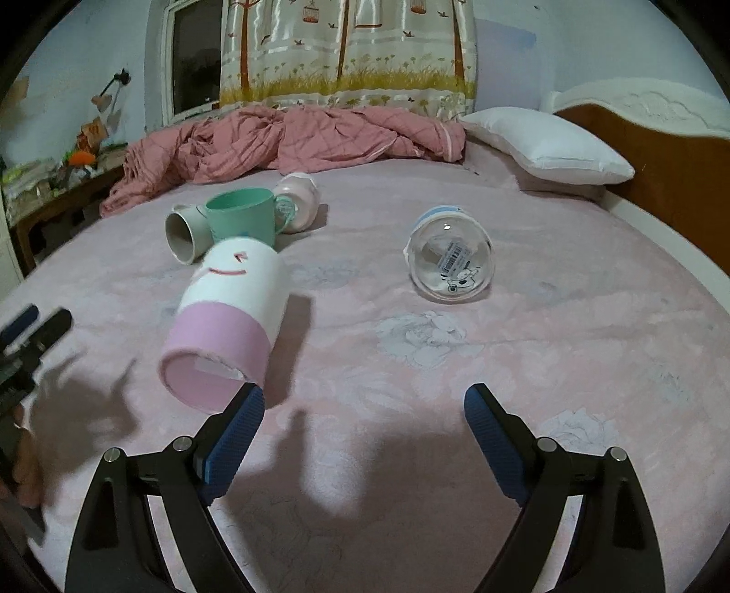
The camera is separated from the spot at pixel (408,369) by eighteen centimetres.
In camera coordinates, the spot at pixel (303,512) has a depth of ten centimetres.
The estimated depth of the spot at pixel (581,305) from the camera is twenty-three centimetres.
From the camera's viewpoint, the closer of the spot at pixel (455,388) and the spot at pixel (363,276) is the spot at pixel (455,388).
Between the spot at pixel (339,236) and the spot at pixel (427,403), the greater distance from the camera belongs to the spot at pixel (339,236).
